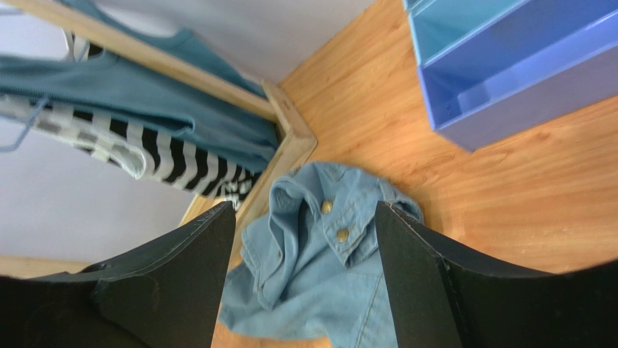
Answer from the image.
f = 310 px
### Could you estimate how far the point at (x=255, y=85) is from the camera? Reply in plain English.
That's 65.3 centimetres.

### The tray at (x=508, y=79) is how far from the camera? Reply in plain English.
Looks like 30.8 centimetres.

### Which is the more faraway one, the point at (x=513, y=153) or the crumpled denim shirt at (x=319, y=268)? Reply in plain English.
Looks like the crumpled denim shirt at (x=319, y=268).

